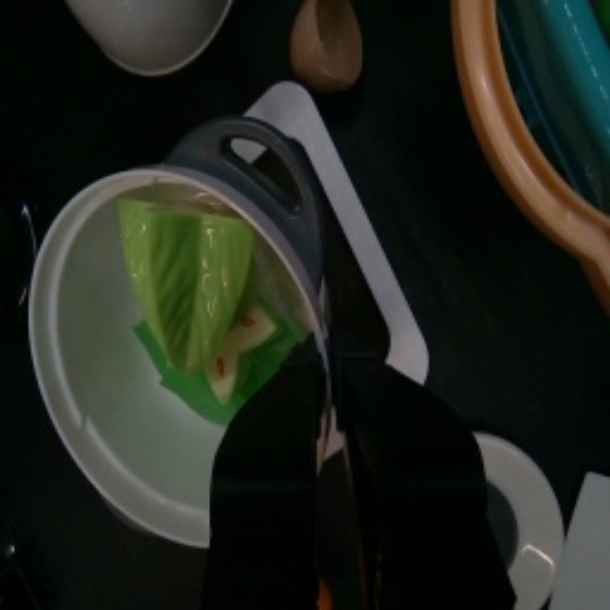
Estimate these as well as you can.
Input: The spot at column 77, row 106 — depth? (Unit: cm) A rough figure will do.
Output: 30 centimeters.
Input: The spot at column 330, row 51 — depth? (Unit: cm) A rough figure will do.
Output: 25 centimeters.
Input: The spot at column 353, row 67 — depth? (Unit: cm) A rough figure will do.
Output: 25 centimeters.
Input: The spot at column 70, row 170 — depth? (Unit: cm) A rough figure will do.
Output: 31 centimeters.
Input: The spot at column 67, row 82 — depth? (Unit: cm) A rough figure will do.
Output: 30 centimeters.
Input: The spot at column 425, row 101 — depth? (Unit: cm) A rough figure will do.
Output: 25 centimeters.
